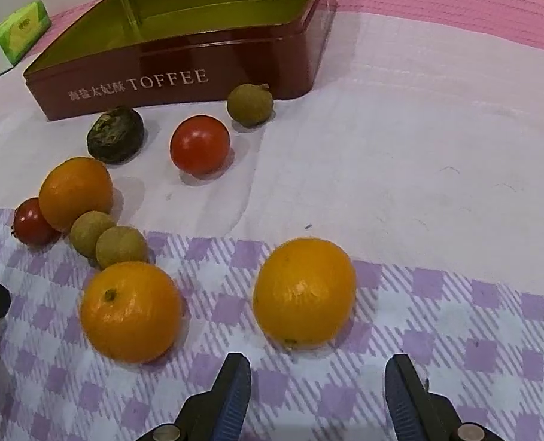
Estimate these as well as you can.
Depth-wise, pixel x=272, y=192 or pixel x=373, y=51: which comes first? Pixel x=272, y=192
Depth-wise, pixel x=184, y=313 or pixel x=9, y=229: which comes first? Pixel x=184, y=313
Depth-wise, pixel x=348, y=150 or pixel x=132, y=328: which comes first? Pixel x=132, y=328
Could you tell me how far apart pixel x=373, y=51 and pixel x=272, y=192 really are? 147 mm
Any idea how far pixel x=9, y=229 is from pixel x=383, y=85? 264 mm
